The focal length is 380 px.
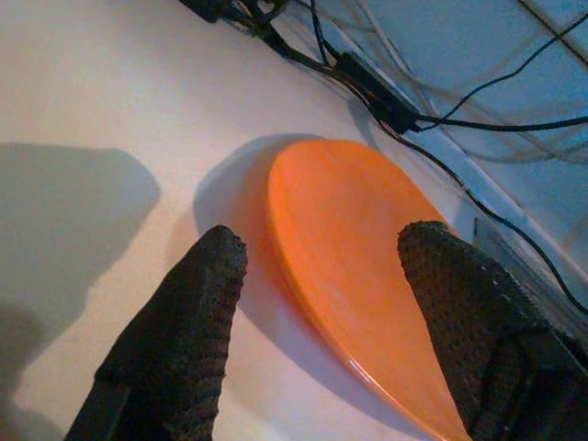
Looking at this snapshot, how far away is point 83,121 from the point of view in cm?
16.5

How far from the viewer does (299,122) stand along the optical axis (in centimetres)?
30.6

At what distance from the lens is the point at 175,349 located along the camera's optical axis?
0.061 m

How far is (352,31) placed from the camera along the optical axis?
51.0 centimetres

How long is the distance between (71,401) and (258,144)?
0.176 meters

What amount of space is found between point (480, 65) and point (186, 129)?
0.411 m

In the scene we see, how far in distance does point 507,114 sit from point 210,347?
512 mm

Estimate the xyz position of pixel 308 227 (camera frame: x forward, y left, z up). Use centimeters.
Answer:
(20.4, -0.6, -0.5)

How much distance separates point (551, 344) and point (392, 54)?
51.0 cm

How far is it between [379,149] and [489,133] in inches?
7.71

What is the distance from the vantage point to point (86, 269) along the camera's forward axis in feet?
0.411

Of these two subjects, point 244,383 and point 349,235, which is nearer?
point 244,383

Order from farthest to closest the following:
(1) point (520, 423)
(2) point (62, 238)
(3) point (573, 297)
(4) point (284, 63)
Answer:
(3) point (573, 297) > (4) point (284, 63) > (2) point (62, 238) > (1) point (520, 423)

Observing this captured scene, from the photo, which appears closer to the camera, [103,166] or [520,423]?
[520,423]

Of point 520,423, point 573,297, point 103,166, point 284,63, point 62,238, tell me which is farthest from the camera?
point 573,297

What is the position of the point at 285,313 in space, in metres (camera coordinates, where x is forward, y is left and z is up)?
(0.163, 0.005, -0.042)

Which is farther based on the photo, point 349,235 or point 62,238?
point 349,235

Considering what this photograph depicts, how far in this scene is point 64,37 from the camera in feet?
0.632

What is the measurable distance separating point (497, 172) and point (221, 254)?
0.505 metres

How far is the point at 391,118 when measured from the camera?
46.2 centimetres

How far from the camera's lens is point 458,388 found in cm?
7.2

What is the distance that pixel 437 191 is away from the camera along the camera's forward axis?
0.426 meters

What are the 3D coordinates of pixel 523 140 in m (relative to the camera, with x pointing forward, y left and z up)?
(0.470, -0.288, 0.101)
